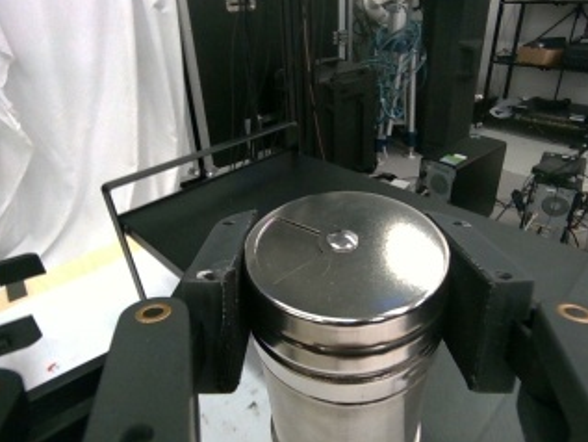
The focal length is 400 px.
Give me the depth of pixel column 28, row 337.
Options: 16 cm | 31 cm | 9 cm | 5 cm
31 cm
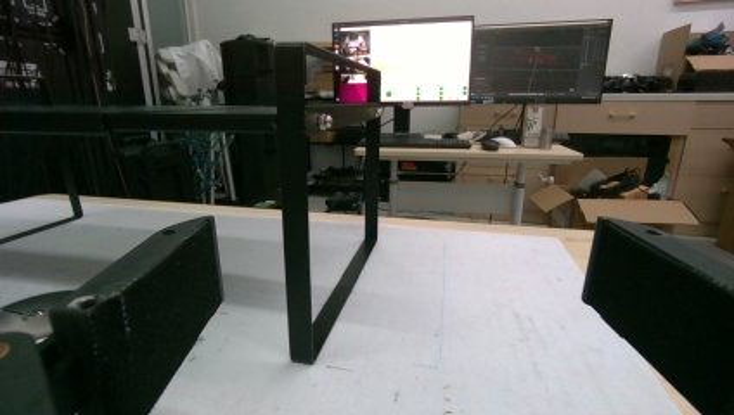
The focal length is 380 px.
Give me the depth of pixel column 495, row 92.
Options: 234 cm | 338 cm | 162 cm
162 cm
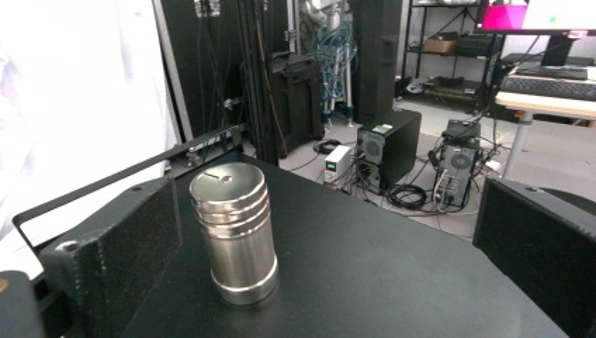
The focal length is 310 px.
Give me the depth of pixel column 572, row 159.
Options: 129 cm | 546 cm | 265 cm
129 cm
